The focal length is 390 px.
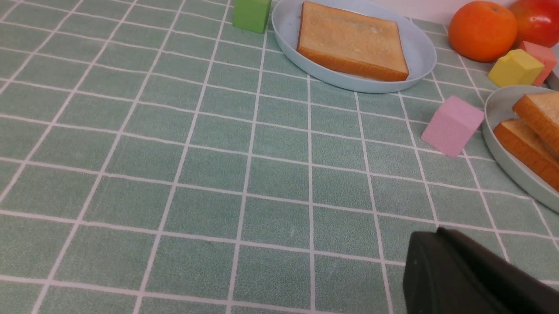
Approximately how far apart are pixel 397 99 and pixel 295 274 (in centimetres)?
23.4

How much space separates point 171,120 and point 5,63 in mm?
143

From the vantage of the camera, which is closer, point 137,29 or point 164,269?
point 164,269

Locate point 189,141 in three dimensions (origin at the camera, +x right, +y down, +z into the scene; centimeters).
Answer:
(-7.0, -1.5, 29.8)

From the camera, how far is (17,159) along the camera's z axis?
256 millimetres

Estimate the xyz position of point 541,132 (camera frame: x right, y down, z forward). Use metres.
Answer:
(0.225, -0.026, 0.344)

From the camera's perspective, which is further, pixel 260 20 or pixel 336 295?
pixel 260 20

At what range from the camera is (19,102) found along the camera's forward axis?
291mm

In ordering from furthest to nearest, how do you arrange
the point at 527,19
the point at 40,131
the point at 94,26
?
1. the point at 527,19
2. the point at 94,26
3. the point at 40,131

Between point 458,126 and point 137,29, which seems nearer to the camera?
point 458,126

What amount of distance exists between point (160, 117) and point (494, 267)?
267 mm

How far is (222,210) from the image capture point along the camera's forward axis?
0.853 ft

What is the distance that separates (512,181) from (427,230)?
115mm

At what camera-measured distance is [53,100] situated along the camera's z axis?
0.299 metres

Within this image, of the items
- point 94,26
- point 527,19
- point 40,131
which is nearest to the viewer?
point 40,131

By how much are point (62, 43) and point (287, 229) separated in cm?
26.5

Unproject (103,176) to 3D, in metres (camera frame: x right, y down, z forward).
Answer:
(-0.117, 0.010, 0.260)

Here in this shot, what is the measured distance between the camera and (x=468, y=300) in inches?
3.32

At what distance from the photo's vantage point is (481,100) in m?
0.431

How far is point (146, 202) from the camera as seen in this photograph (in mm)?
253

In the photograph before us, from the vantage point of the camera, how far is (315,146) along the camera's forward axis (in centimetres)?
32.4

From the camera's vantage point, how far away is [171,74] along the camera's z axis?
0.352m
